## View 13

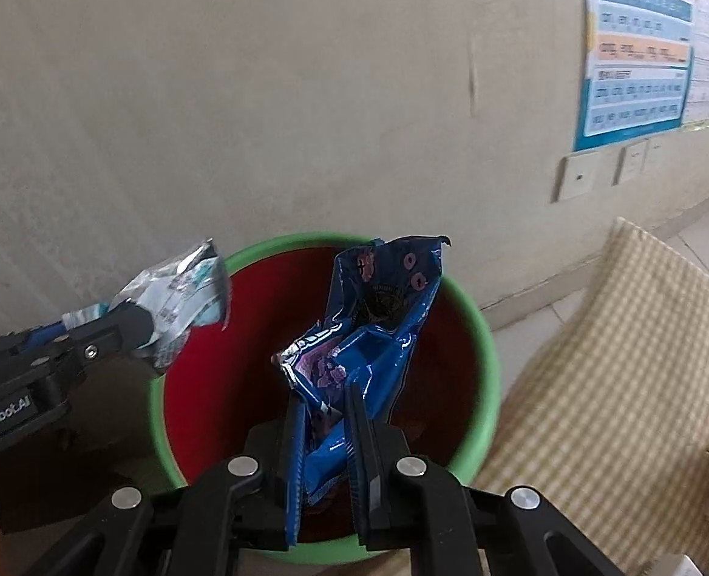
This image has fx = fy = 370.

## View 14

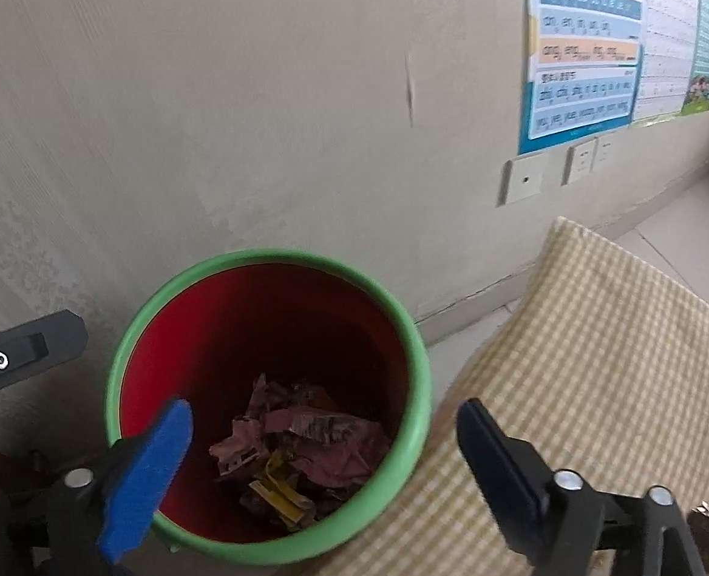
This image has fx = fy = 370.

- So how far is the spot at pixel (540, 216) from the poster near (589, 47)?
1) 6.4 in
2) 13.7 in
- 2
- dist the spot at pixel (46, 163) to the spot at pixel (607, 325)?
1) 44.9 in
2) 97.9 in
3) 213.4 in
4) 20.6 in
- 4
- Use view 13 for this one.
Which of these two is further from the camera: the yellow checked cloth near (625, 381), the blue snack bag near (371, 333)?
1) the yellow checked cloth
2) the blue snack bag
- 1
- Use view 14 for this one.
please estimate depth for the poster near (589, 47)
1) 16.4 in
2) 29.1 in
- 1
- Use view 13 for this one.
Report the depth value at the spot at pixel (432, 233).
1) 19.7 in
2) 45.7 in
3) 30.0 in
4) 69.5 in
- 1
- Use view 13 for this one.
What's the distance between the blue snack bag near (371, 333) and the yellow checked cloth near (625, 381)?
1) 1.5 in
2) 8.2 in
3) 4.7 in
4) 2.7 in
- 2
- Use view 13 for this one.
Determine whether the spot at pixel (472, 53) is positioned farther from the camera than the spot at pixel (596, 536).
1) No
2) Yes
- 2
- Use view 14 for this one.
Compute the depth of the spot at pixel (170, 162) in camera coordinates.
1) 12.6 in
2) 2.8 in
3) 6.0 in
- 1
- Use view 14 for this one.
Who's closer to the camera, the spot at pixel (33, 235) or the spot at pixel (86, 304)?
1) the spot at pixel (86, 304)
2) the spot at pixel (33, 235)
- 2
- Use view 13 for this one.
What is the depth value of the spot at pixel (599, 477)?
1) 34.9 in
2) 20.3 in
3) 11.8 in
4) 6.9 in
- 4
